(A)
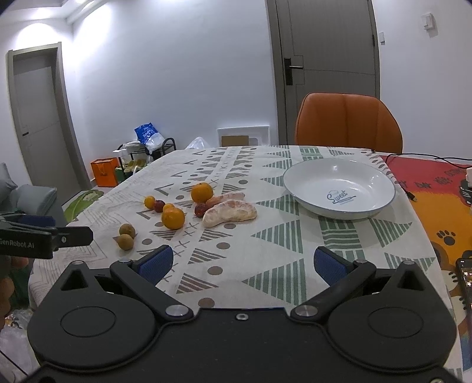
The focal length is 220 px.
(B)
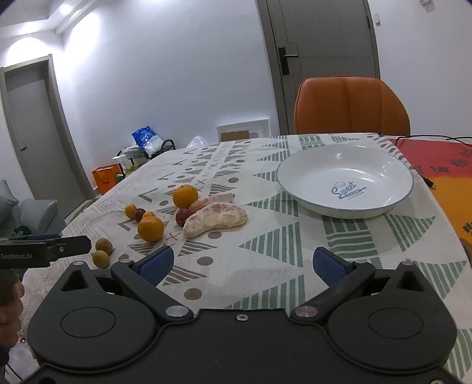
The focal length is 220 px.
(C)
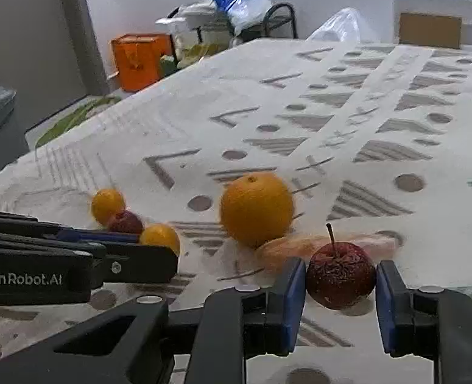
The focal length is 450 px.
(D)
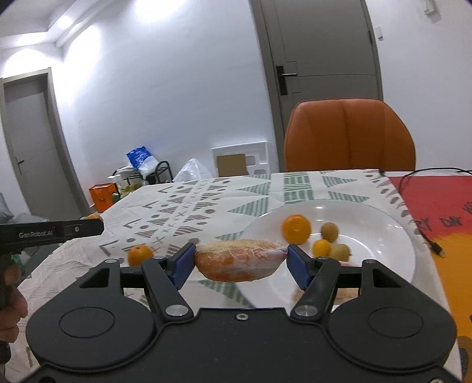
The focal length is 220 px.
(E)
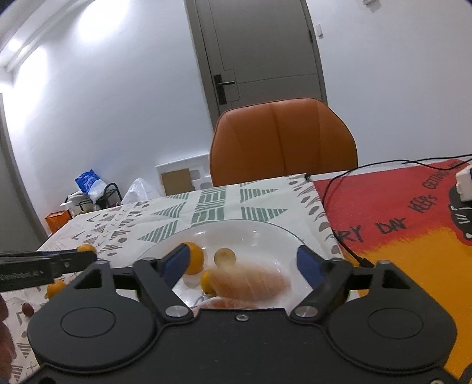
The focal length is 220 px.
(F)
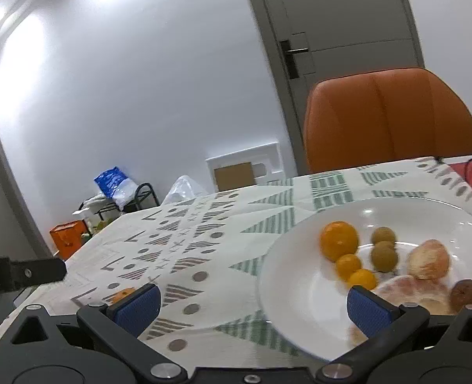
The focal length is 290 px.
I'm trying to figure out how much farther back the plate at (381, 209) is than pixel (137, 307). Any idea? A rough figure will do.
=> 17 centimetres
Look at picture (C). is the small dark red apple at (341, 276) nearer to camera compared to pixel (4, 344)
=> yes
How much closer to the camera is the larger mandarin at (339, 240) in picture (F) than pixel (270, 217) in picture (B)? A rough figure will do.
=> 4 centimetres
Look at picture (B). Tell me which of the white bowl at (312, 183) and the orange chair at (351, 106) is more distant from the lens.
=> the orange chair
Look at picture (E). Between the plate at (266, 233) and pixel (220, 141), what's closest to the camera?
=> the plate at (266, 233)
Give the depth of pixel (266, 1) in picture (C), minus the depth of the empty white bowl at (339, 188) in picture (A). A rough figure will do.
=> 147 centimetres
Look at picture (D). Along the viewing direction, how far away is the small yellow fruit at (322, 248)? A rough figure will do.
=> 24 centimetres
